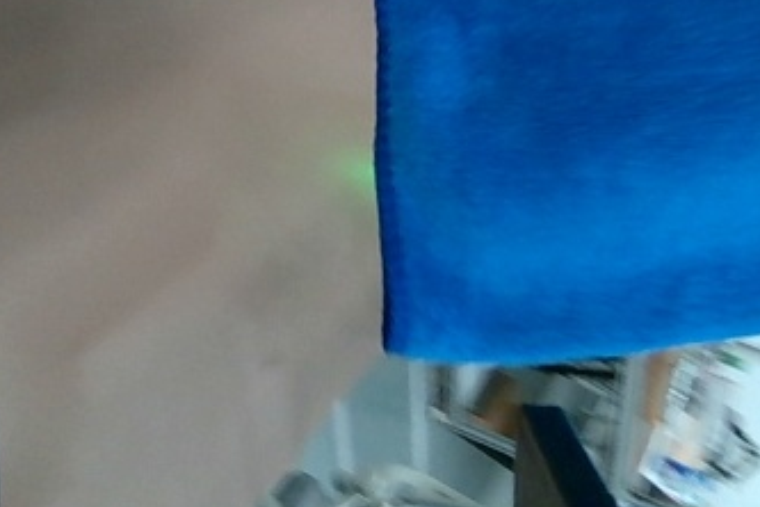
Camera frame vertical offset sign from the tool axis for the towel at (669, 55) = up
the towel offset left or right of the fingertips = 0.090 m to the right
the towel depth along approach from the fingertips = 0.037 m
